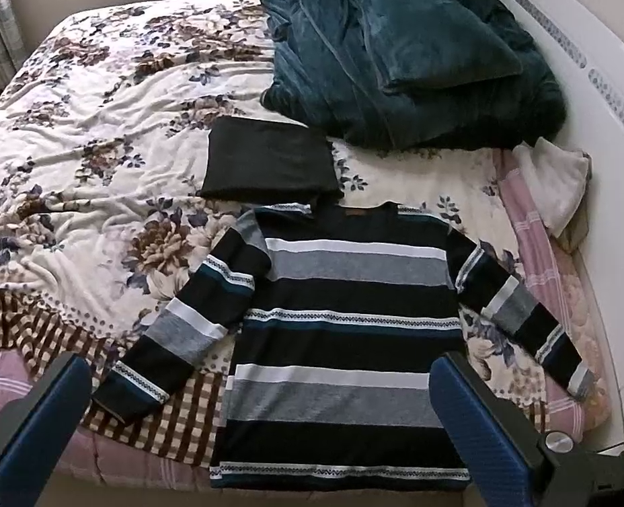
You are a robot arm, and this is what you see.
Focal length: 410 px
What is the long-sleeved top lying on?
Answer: A bed with a floral cover
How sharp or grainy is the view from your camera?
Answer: Fairly clear, slightly soft and grainy
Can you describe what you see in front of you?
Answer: A striped long-sleeved sweater is spread out on a floral-covered bed, with a folded black item just beyond its collar, a dark teal plush bundle at the back, and two blue gripper fingers in the foreground.
camera to the folded black garment near (269, 167) distance pls
I need it in cm. Leave out the unit.
Answer: 96.8
From the viewpoint of this shot, is the striped sweater near (343, 335) under 39 centimeters away?
Answer: no
